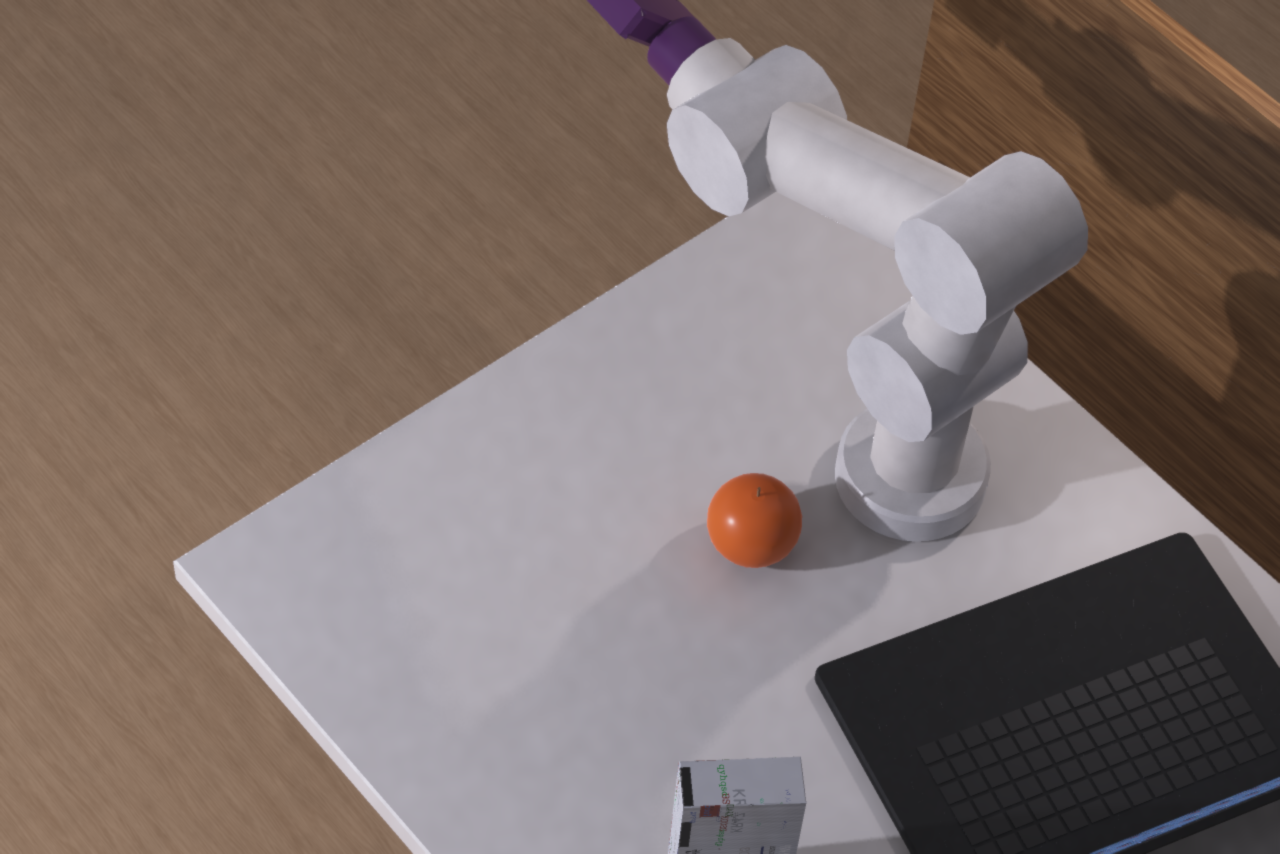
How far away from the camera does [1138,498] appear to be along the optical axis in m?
2.347

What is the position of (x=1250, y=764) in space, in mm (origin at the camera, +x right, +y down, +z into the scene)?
(478, 264, 2187)

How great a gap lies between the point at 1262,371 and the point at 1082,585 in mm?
289

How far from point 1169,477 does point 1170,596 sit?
0.359 metres

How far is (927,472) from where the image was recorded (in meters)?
2.273

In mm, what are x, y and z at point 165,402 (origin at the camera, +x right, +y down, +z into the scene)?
(-589, -30, 3466)

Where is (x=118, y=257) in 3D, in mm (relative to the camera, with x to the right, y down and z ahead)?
(-672, -218, 3597)

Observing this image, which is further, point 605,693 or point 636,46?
point 636,46

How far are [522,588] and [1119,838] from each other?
51.3 cm

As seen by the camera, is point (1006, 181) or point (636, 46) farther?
point (636, 46)

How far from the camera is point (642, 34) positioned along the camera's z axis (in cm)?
222.1

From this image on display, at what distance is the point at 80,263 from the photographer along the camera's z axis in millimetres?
3589

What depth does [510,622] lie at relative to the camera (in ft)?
7.368

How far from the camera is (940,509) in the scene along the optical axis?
7.507 feet

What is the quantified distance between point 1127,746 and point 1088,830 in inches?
3.27

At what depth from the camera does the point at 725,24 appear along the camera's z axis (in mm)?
3892

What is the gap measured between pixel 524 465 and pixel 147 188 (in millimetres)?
1481

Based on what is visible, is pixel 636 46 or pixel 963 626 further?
pixel 636 46

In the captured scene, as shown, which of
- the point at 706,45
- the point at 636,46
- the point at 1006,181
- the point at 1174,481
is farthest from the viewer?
the point at 636,46

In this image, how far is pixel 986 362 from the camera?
85.56 inches

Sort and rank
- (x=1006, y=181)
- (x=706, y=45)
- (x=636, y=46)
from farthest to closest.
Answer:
1. (x=636, y=46)
2. (x=706, y=45)
3. (x=1006, y=181)

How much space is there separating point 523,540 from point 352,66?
65.17 inches

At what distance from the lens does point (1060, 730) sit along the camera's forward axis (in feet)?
7.209
